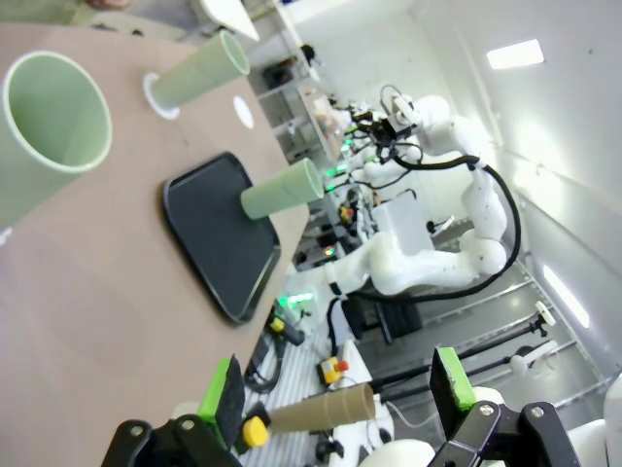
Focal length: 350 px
Query: Work out how far the spot at (374, 437) is from the camera's viewpoint. [centimetres] Round it. Format: JSON
Result: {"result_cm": 121}
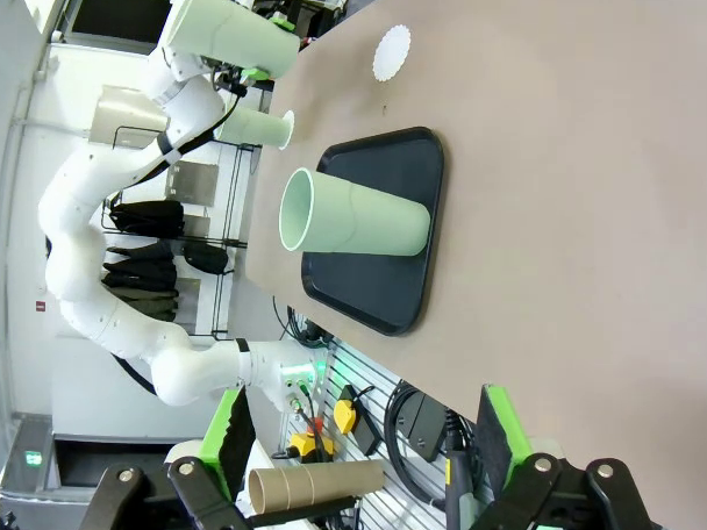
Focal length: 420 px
Query: Work out how far the spot at (692, 180) is from the camera's viewpoint. [centimetres] Round it. Format: JSON
Result: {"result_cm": 23}
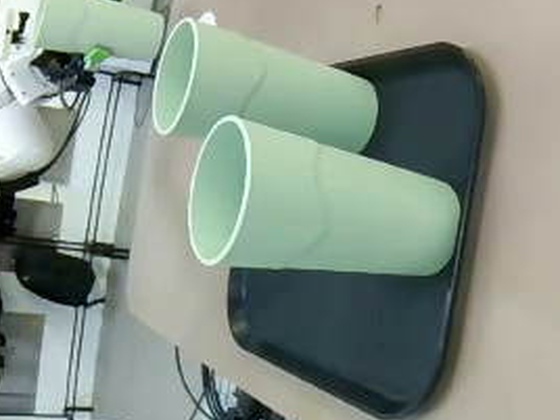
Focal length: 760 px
Query: Work out how far the spot at (423, 414) is from the camera's viewpoint. [centimetres] Round it. Format: JSON
Result: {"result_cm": 48}
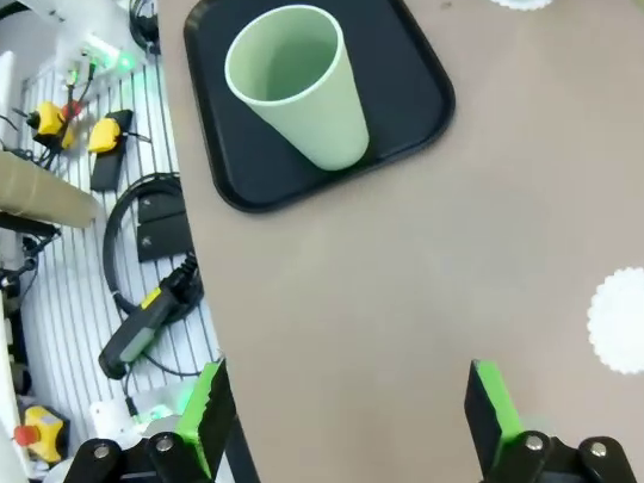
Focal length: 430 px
Query: Work out how far the spot at (214, 395) is from the camera's viewpoint. [centimetres] Round it. Format: JSON
Result: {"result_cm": 12}
